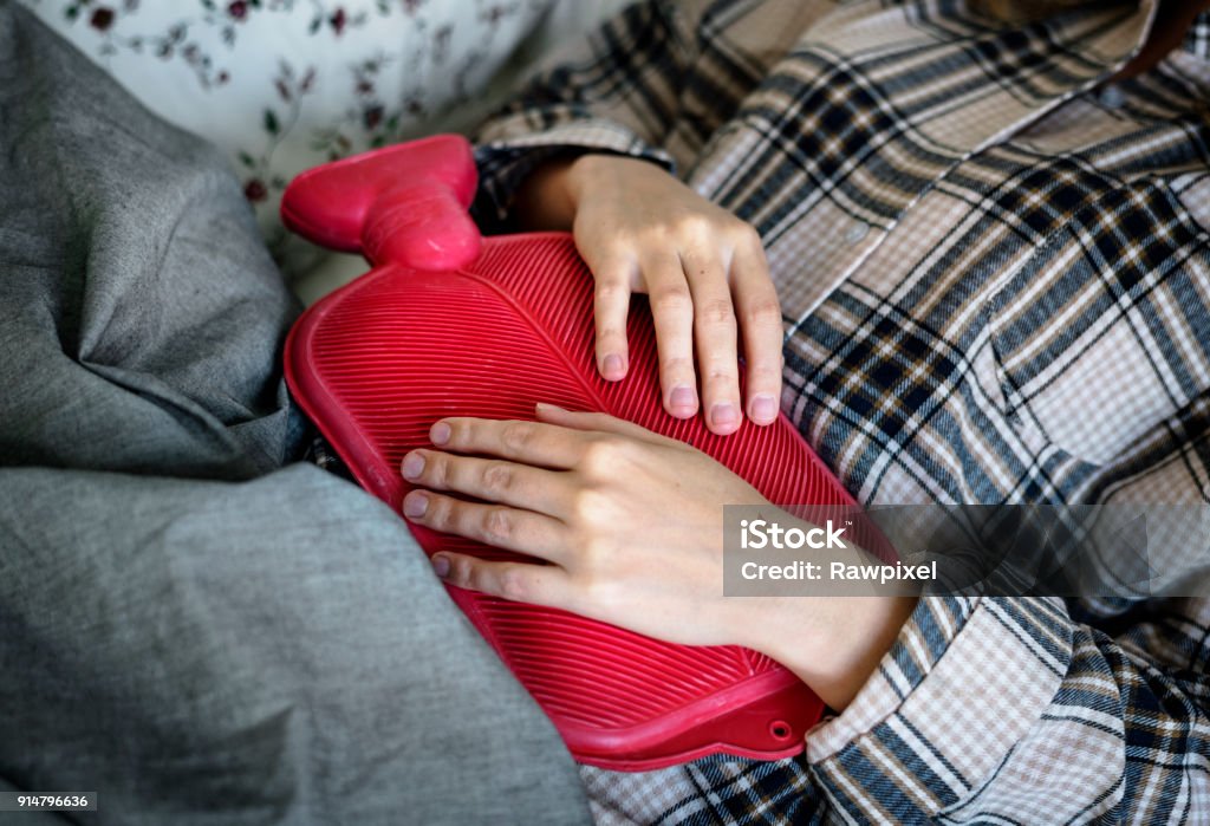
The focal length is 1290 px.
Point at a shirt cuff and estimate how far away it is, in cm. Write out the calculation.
Pixel: (945, 703)
Edges: (832, 797), (1061, 606)
Size in the image = sqrt((1061 - 832)^2 + (797 - 606)^2) = 298 px
True size ≈ 11.5 cm
Depth = focal length * true size / size in the image = 1290 * 11.5 / 298 = 49.8 cm
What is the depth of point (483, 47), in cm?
73.7
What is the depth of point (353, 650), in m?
0.419
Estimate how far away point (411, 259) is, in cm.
53.9
